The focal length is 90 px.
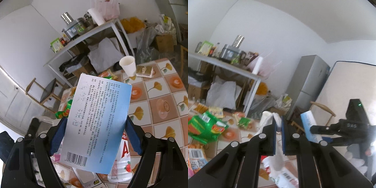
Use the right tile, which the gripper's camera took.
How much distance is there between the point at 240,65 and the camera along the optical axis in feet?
2.438

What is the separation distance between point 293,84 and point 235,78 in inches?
52.00

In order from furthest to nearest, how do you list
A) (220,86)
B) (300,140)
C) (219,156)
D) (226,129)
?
(220,86) → (226,129) → (300,140) → (219,156)

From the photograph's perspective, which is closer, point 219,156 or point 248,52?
point 219,156

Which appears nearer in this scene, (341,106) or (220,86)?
(220,86)

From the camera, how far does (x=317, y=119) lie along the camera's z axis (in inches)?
62.27

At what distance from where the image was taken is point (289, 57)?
209.8cm

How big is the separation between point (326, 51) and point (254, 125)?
290.7cm

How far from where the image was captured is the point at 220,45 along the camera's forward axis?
147.7 cm

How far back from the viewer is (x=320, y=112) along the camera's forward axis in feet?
5.273

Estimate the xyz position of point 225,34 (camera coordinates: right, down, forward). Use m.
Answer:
(-1.283, -1.426, 1.442)

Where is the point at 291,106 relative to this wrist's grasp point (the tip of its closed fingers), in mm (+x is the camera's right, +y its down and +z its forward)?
(203, 230, 1753)

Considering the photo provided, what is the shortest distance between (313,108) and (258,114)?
114.2 cm

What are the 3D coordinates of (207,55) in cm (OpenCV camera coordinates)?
(-91.7, -50.3, 74.7)

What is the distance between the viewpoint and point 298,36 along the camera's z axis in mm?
1994

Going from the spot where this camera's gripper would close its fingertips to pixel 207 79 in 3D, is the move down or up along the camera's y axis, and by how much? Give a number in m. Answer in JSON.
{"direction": "up", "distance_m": 0.265}

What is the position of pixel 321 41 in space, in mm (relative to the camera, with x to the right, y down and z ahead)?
(1250, -1645, 2238)

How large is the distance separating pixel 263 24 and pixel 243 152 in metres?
2.399

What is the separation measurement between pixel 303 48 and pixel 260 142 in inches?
98.45

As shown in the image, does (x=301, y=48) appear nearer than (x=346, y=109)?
No

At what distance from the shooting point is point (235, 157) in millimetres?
50

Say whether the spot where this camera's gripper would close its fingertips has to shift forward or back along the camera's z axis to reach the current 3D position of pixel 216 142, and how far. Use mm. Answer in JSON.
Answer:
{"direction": "forward", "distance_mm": 97}

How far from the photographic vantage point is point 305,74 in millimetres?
1850

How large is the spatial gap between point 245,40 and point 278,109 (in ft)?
5.553

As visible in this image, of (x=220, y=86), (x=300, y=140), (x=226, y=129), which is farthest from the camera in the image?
(x=220, y=86)

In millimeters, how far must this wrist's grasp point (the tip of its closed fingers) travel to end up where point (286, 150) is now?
63

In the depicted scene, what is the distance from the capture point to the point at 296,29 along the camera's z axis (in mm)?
1928
